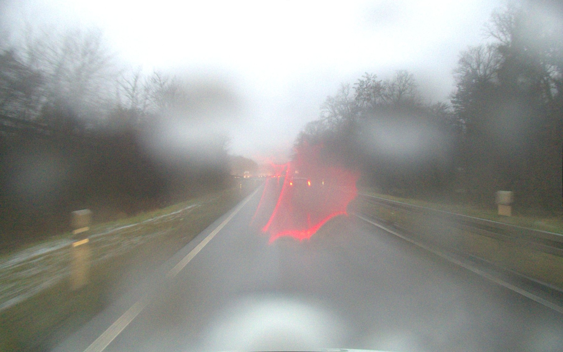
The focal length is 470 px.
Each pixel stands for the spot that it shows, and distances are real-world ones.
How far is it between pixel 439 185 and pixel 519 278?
119 ft

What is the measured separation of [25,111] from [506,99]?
26958mm

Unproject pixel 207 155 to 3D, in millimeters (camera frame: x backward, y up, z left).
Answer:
(-53346, 1850, 8831)

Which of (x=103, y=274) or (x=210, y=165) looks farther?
(x=210, y=165)

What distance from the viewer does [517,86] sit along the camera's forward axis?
30267 millimetres

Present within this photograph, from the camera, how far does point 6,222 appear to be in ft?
46.8

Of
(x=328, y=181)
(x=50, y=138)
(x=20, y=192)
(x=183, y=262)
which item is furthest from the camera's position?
(x=328, y=181)

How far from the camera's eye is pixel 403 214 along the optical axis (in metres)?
17.3

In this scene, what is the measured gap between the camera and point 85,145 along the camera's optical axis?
2193 cm

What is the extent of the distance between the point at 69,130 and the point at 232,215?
8961 mm

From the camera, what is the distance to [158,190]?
31675 millimetres

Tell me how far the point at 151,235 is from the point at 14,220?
6.84 metres

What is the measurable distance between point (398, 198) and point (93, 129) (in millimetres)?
15298

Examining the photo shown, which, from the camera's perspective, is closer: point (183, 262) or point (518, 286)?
point (518, 286)

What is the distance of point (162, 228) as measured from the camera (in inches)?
528

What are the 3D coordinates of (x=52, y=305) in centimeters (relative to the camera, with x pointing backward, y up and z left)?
(-560, -149, 277)

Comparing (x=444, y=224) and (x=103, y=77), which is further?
(x=103, y=77)

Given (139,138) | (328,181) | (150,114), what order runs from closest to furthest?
1. (139,138)
2. (150,114)
3. (328,181)

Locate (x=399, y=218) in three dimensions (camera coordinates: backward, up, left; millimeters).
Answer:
(-16464, -1490, -3940)

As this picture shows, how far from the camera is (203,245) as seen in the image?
34.6 feet

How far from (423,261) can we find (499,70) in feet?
85.1

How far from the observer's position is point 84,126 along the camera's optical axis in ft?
69.7

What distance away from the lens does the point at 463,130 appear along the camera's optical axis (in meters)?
48.0
